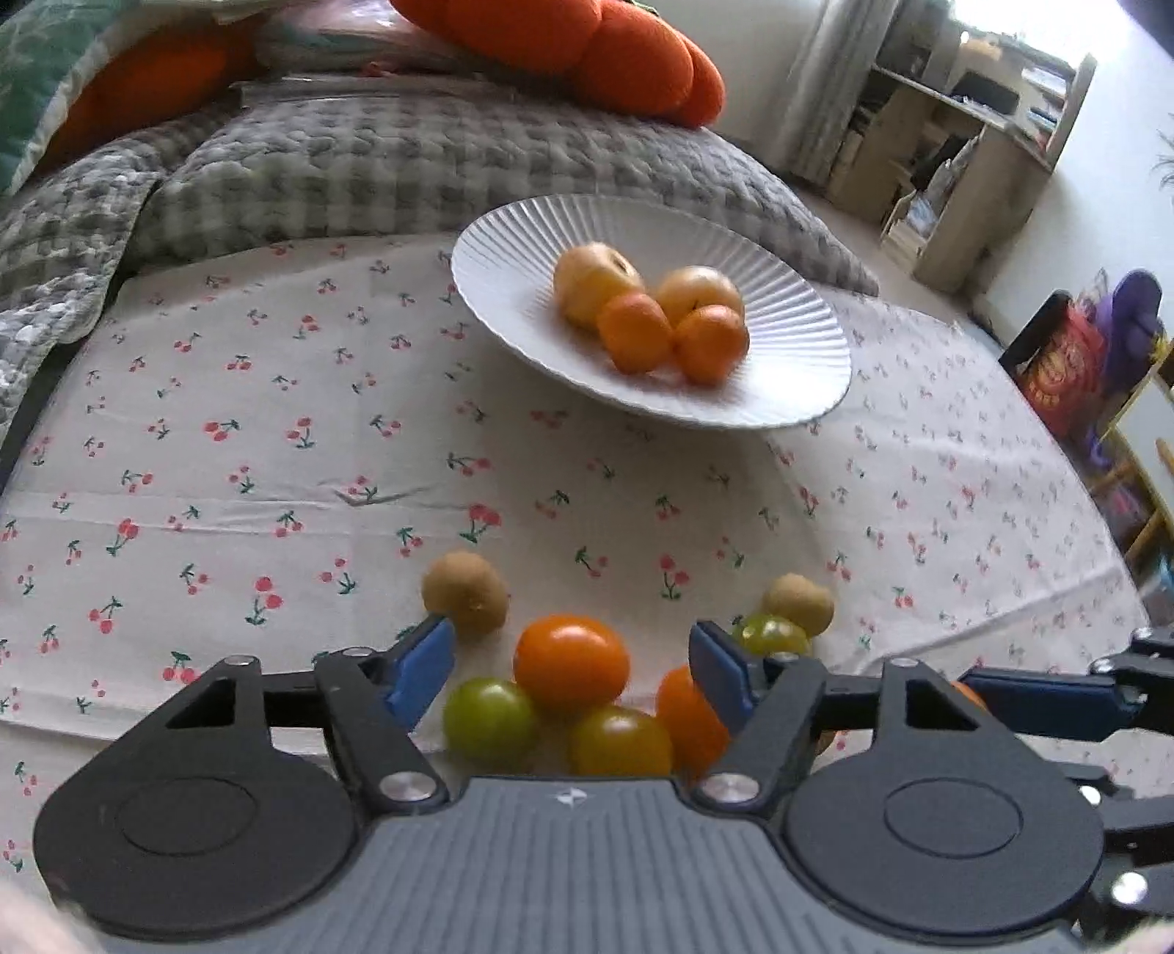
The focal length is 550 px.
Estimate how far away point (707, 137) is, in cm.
43.8
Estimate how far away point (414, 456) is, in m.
0.221
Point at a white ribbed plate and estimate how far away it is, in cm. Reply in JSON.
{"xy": [793, 368], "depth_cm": 26.2}
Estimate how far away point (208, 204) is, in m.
0.258
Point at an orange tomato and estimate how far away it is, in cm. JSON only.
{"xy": [571, 661], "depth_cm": 15.6}
